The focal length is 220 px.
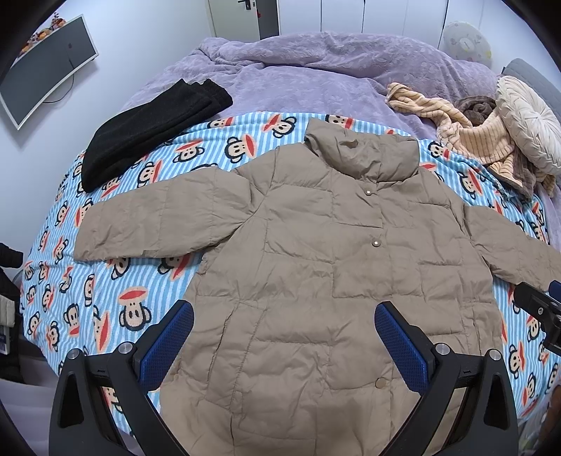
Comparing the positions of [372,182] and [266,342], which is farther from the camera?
[372,182]

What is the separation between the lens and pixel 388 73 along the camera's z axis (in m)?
0.547

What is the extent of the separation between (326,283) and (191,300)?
7.74 inches

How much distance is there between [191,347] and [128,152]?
50.0 cm

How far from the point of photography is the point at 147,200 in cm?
36.7

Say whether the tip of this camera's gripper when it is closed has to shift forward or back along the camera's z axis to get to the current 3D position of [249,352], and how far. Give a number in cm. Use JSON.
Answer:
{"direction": "forward", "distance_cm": 11.2}

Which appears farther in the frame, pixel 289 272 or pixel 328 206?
pixel 328 206

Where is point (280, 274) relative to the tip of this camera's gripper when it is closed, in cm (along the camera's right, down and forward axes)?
(-0.3, 1.5, 16.8)

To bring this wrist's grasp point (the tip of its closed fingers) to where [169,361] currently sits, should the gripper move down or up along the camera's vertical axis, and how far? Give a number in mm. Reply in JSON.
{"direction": "down", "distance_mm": 21}

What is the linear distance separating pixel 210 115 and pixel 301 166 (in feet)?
1.098

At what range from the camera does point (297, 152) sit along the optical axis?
38.7 centimetres

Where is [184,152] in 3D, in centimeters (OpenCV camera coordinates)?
(-23.7, -20.8, 45.3)

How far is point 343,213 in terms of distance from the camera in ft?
1.155

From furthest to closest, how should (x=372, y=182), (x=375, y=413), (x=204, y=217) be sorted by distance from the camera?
(x=372, y=182) → (x=204, y=217) → (x=375, y=413)

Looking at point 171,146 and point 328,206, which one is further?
point 171,146

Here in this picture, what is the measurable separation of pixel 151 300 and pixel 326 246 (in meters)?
0.300

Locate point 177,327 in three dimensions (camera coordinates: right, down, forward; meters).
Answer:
(-0.051, 0.043, 0.090)

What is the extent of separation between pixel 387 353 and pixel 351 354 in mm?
50

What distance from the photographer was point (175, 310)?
9.5 cm

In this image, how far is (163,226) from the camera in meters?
0.335

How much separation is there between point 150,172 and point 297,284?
420mm

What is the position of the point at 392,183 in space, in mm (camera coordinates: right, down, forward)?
(217, -108, 379)

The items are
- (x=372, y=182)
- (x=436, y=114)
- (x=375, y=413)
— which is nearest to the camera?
(x=375, y=413)

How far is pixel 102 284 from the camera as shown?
316 mm

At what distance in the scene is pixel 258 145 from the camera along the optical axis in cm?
44.8

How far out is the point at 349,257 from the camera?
1.032ft

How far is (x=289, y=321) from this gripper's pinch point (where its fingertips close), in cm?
14.7
